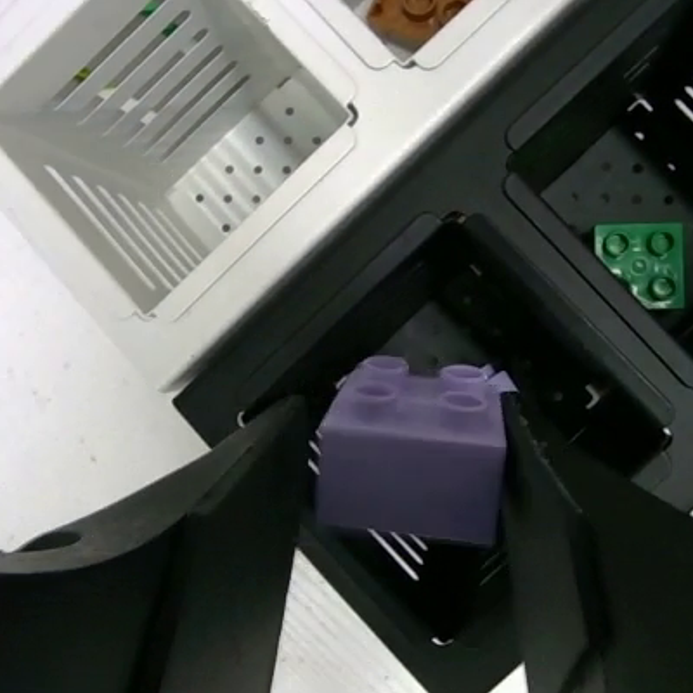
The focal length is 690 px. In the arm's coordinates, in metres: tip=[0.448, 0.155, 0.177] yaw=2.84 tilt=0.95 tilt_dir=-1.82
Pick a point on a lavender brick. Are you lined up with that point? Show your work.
Lavender brick: at (413, 446)
Going straight down, the gripper lands at: (402, 408)
Offset right in the image ≈ 0.006 m
Offset up in the image ≈ -0.005 m
Image right, in the arm's axes = (cos(yaw), sin(yaw)) = (cos(2.84), sin(2.84)) = (-0.955, 0.297)
Image up, in the arm's axes = (-sin(yaw), cos(yaw)) = (-0.297, -0.955)
Move = offset right × image right + offset up × image up = 0.006 × (-0.955, 0.297) + (-0.005) × (-0.297, -0.955) = (-0.004, 0.007) m
Goal = tip + move = (0.448, 0.155) + (-0.004, 0.007) = (0.444, 0.162) m
Length of the move = √((-0.004)² + 0.007²) = 0.008 m
Lined up (within 0.02 m)? 0.008 < 0.02, so yes
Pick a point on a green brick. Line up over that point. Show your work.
Green brick: at (640, 253)
Going straight down, the gripper lands at: (402, 408)
Offset right in the image ≈ 0.075 m
Offset up in the image ≈ 0.049 m
Image right, in the arm's axes = (cos(yaw), sin(yaw)) = (cos(2.84), sin(2.84)) = (-0.955, 0.297)
Image up, in the arm's axes = (-sin(yaw), cos(yaw)) = (-0.297, -0.955)
Move = offset right × image right + offset up × image up = 0.075 × (-0.955, 0.297) + 0.049 × (-0.297, -0.955) = (-0.086, -0.025) m
Goal = tip + move = (0.448, 0.155) + (-0.086, -0.025) = (0.362, 0.130) m
Length of the move = √((-0.086)² + (-0.025)²) = 0.090 m
Lined up before moving (within 0.02 m)? 0.090 ≥ 0.02, so no
